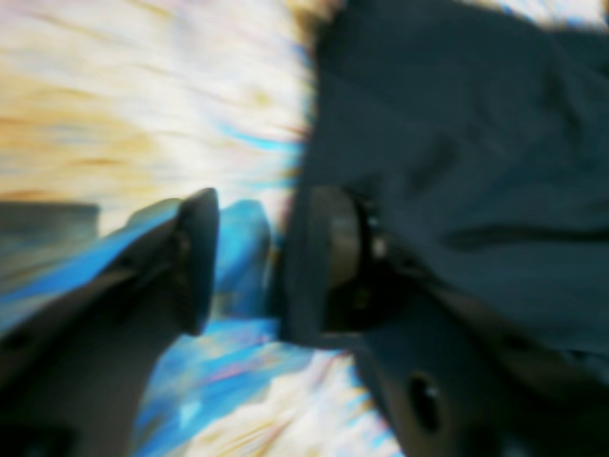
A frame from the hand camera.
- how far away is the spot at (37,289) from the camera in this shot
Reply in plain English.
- 12.0cm.
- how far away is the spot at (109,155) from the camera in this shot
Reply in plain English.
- 13.1cm.
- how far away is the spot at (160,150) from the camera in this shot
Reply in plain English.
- 13.8cm.
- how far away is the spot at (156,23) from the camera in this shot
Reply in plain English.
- 13.8cm.
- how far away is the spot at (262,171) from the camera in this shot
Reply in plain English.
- 15.5cm.
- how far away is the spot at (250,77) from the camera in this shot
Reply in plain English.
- 15.3cm.
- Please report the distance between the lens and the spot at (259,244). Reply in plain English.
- Around 15.4cm.
